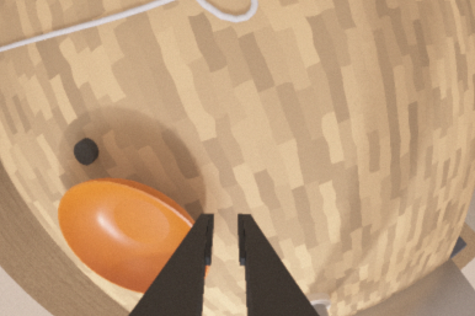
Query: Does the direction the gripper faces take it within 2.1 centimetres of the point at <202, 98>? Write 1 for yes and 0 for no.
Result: 0
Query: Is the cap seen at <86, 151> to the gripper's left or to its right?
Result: Left.
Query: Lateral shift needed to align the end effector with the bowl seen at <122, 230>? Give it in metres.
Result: Left: 0.149 metres.
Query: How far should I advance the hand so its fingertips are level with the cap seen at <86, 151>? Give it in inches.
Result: 4.8 inches.
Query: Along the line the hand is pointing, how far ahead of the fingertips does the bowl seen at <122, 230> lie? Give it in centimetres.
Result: 13.0 centimetres.
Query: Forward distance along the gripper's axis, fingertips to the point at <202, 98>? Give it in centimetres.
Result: 13.8 centimetres.
